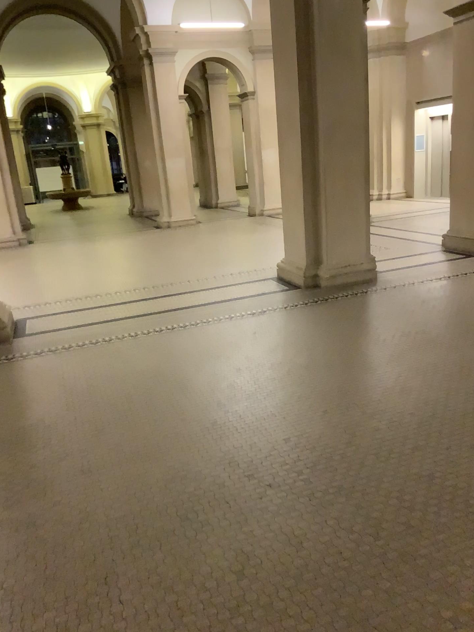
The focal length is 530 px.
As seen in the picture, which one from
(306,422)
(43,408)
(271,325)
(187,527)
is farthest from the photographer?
(271,325)

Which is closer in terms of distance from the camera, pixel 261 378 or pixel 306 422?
pixel 306 422

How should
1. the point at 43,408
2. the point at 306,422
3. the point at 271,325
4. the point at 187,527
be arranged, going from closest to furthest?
the point at 187,527, the point at 306,422, the point at 43,408, the point at 271,325

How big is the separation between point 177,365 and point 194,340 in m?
0.54

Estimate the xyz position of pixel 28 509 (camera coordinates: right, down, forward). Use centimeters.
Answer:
(-101, 94, 257)

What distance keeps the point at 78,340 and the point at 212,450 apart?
7.82 feet

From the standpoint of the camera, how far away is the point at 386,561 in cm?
207

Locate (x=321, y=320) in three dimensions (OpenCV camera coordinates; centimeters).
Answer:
(79, 5, 494)

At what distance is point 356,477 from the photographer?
2608 mm

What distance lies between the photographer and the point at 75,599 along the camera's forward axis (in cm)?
201

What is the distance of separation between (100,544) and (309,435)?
128cm

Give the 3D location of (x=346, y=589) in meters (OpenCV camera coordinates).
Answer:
(0.40, 1.00, 1.95)

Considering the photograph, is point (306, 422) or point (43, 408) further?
point (43, 408)

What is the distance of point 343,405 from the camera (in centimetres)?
334

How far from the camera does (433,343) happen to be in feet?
13.7

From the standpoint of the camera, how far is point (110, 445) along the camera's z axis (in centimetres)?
311

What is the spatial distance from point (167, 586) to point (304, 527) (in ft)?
2.06

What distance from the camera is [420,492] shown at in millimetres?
2450

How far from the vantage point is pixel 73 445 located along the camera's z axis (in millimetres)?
3150

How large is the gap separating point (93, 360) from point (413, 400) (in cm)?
260

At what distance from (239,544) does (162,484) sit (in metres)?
0.60

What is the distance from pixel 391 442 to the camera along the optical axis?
288 centimetres

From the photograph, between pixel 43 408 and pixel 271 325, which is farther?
pixel 271 325
